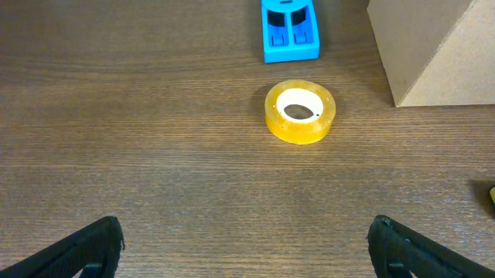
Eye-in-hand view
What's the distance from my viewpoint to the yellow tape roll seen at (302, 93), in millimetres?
212 millimetres
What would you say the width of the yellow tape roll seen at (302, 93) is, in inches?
2.2 inches
